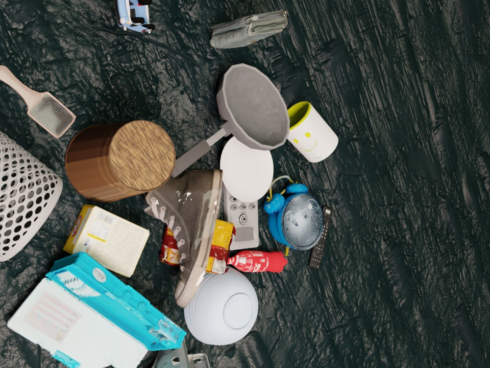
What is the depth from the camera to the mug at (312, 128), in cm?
98.5
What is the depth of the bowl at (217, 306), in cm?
87.4
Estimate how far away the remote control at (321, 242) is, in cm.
104.7
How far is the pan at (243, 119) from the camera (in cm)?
84.2
